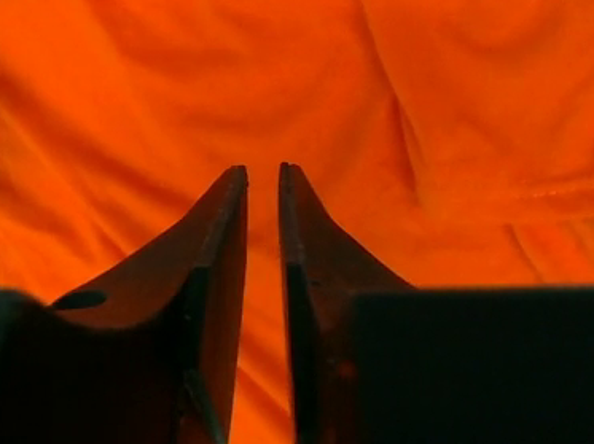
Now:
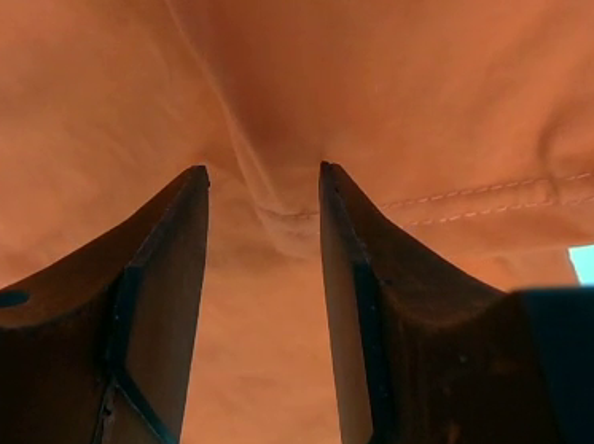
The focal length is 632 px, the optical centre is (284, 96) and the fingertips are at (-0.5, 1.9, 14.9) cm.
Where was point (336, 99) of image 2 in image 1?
[470, 116]
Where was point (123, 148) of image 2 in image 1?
[332, 155]
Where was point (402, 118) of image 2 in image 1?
[509, 130]
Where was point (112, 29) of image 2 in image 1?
[337, 79]
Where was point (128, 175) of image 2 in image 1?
[332, 174]
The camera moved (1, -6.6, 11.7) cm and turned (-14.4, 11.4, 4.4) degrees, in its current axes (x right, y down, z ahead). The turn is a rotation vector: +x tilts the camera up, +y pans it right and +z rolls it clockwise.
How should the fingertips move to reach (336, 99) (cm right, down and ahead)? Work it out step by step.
Match in image 1: (470, 116)
Lens distortion: small
Corrected for the turn = (470, 116) rotated by (14.4, -11.4, -4.4) degrees = (337, -53)
Shift in y = -53 − 99 = -152 px
Pixels from centre = -53 − 96 = -149 px
Depth = (focal length × move down − pixels from centre × move ahead) ÷ shift = (632 × (-6.6) − (-149) × 11.7) ÷ (-152) = (-4171.2 − (-1743.3)) ÷ (-152) = -2427.9 ÷ (-152) = 16.0 cm
Right of the camera = (x − centre x) × depth ÷ focal length = (336 − 284) × 16.0 ÷ 632 = 1.3 cm
Down from the camera = (y − centre y) × depth ÷ focal length = (99 − 96) × 16.0 ÷ 632 = 0.1 cm
From the fingertips = (right, down, depth) − fingertips = (1.3, 0.1, 16.0) − (-0.5, 1.9, 14.9) = (1.8, -1.8, 1.1) cm
Would closing now pinch that exact spot? no
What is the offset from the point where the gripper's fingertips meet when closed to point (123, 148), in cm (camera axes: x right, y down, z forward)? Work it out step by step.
Match in image 1: (332, 155)
Lens distortion: small
Corrected for the turn = (332, 155) rotated by (14.4, -11.4, -4.4) degrees = (203, -4)
Shift in y = -4 − 148 = -152 px
Pixels from centre = -4 − 96 = -100 px
Depth = (focal length × move down − pixels from centre × move ahead) ÷ shift = (632 × (-6.6) − (-100) × 11.7) ÷ (-152) = (-4171.2 − (-1170)) ÷ (-152) = -3001.2 ÷ (-152) = 19.7 cm
Right of the camera = (x − centre x) × depth ÷ focal length = (123 − 284) × 19.7 ÷ 632 = -5.0 cm
Down from the camera = (y − centre y) × depth ÷ focal length = (148 − 96) × 19.7 ÷ 632 = 1.6 cm
From the fingertips = (right, down, depth) − fingertips = (-5.0, 1.6, 19.7) − (-0.5, 1.9, 14.9) = (-4.5, -0.3, 4.8) cm
Would closing now pinch that exact spot? no
